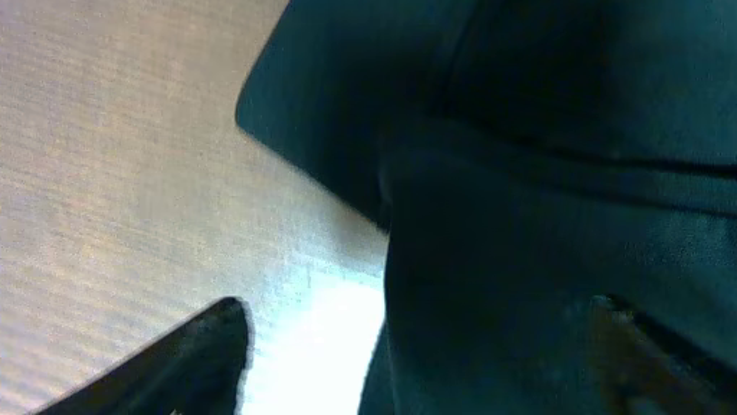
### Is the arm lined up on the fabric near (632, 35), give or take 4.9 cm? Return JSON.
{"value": false}

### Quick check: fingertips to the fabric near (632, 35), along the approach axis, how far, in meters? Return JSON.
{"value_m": 0.104}

